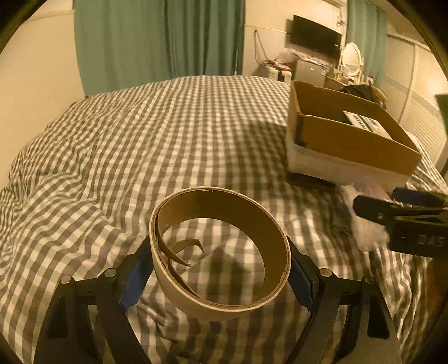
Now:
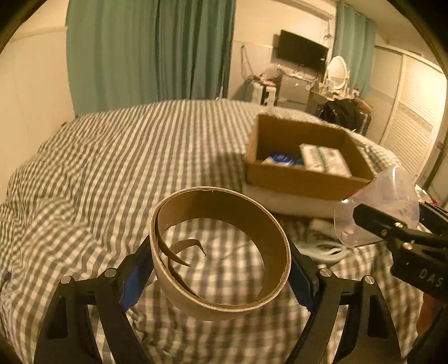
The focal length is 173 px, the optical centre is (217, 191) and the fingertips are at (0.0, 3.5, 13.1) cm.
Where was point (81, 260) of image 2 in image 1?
[85, 243]
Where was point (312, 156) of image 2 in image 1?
[358, 122]
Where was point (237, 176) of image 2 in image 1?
[274, 144]
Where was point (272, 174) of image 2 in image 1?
[329, 131]
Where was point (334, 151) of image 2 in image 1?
[374, 121]
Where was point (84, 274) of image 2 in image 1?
[87, 262]
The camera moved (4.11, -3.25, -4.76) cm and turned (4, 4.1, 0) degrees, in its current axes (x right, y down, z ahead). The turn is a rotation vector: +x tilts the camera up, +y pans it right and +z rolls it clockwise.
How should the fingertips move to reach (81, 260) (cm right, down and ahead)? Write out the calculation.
In image 1: (85, 243)
Lens distortion: too large to triangulate
Depth: about 16.1 cm
Right of the camera: about -17.8 cm
Down from the camera: about 9.1 cm
Offset = (right, down, depth) - fingertips = (-17.8, 9.1, 16.1) - (0.0, 3.5, 13.1) = (-17.8, 5.6, 3.0) cm
Is that point where the fingertips would close? no
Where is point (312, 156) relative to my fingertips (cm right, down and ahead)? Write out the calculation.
In image 1: (358, 122)
Lens distortion: too large to triangulate
Depth: about 24.3 cm
Right of the camera: about 15.2 cm
Down from the camera: about -5.6 cm
Offset = (right, down, depth) - fingertips = (15.2, -5.6, 24.3) - (0.0, 3.5, 13.1) = (15.2, -9.1, 11.2) cm
Is that point where the fingertips would close? no
